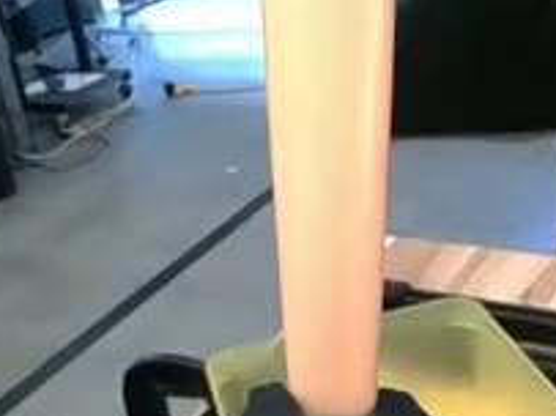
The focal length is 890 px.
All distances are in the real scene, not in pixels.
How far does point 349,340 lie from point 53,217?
335.5 cm

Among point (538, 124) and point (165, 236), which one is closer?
point (538, 124)

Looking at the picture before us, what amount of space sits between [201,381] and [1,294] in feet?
7.749

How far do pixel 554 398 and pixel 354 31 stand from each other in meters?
0.463

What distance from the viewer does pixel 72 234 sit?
3174 mm

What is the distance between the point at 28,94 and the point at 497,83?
438.8cm

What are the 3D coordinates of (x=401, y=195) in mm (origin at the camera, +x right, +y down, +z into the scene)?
(419, -37, 3073)

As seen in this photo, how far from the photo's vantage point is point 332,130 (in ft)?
0.261

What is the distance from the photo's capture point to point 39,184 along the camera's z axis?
12.012ft

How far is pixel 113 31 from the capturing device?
5.382 metres

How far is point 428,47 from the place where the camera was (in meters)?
0.175

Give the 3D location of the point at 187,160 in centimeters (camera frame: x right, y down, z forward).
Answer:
(-37.8, -19.3, 370.0)

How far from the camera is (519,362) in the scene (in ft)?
1.777

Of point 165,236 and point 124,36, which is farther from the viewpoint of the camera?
point 124,36

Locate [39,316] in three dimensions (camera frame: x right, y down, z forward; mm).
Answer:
(-719, 327, 2634)

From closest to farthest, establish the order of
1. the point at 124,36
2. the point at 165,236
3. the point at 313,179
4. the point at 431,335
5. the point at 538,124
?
the point at 313,179
the point at 538,124
the point at 431,335
the point at 165,236
the point at 124,36

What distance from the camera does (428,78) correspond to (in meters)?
0.174

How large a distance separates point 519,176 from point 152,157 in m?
1.542

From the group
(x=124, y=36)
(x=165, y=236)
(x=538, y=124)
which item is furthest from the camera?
(x=124, y=36)

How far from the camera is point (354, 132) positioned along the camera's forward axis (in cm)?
8.0

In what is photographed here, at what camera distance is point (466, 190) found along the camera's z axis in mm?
3031

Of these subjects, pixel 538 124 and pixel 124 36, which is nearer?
pixel 538 124

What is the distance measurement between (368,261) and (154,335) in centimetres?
240.3
